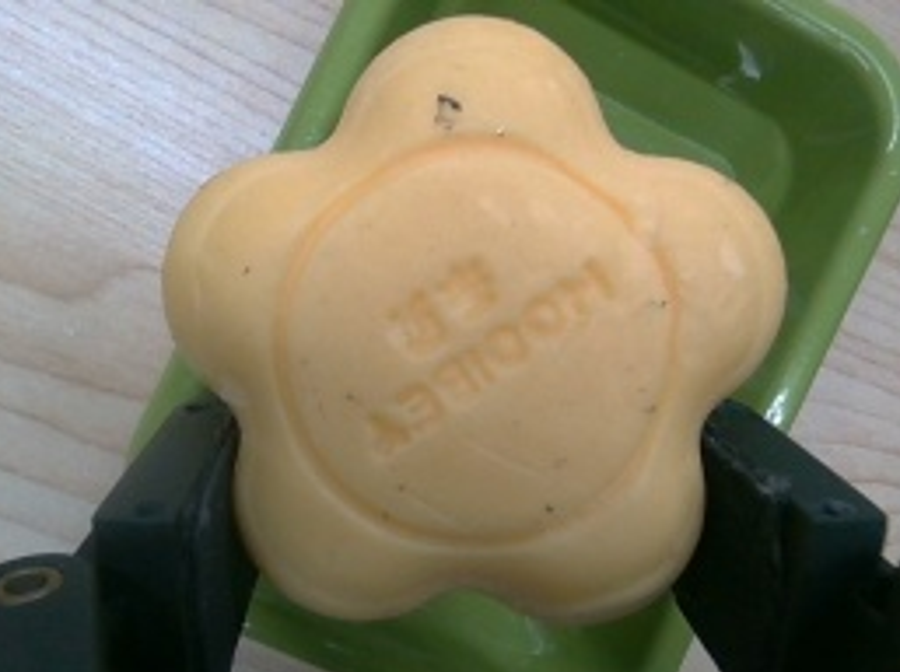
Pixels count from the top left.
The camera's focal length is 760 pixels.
* **grip width for the orange flower-shaped soap bar at x=478, y=292:** 6.0 cm.
* **the orange flower-shaped soap bar at x=478, y=292 distance from viewpoint:** 7.0 cm.
* **range to the green dish at x=751, y=85:** 13.9 cm.
